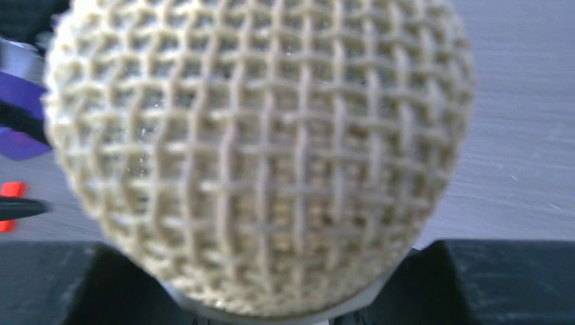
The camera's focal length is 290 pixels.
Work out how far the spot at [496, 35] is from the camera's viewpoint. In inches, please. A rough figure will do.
16 inches
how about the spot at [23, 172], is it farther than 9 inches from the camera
yes
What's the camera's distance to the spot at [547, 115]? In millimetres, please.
361 millimetres
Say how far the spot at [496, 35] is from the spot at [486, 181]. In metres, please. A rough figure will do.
0.22 metres
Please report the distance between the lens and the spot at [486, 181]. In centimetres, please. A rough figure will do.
35 centimetres
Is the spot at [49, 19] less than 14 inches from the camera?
no
